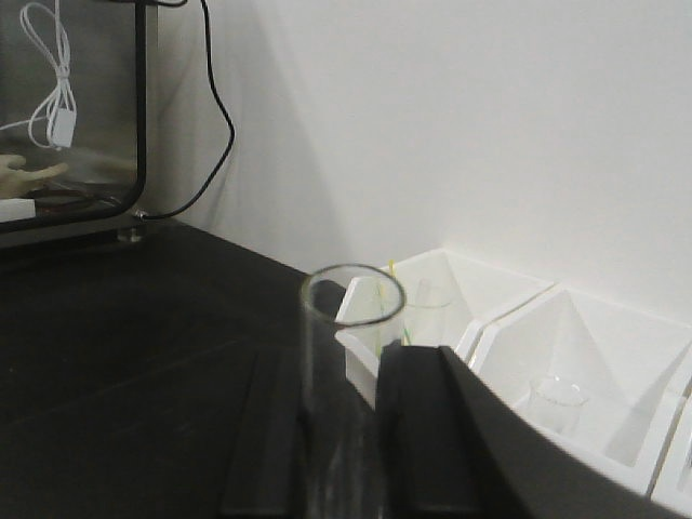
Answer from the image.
the camera and the test tube at (348, 369) more than 7.1 inches apart?
(1) No
(2) Yes
=> 1
Depth-wise, the spot at (550, 44) or the spot at (142, 463): which comes first?
(1) the spot at (142, 463)
(2) the spot at (550, 44)
=> 1
Along the viewing direction, how far away is the spot at (343, 414)?
(1) 4.0 inches
(2) 2.5 inches
(3) 6.1 inches
(4) 9.5 inches
=> 1
The spot at (564, 413) or the spot at (322, 180), farther from camera?
(1) the spot at (322, 180)
(2) the spot at (564, 413)
=> 1
Guess how far the spot at (620, 290) is from the lens.
(1) 34.6 inches
(2) 73.1 inches
(3) 23.8 inches
(4) 50.3 inches
=> 3
distance camera the spot at (214, 354)
(1) 26.6 inches
(2) 14.1 inches
=> 1
Measure the spot at (620, 290) to the test tube at (348, 369), straight line.
(1) 3.0 inches
(2) 5.9 inches
(3) 23.2 inches
(4) 11.7 inches
=> 3
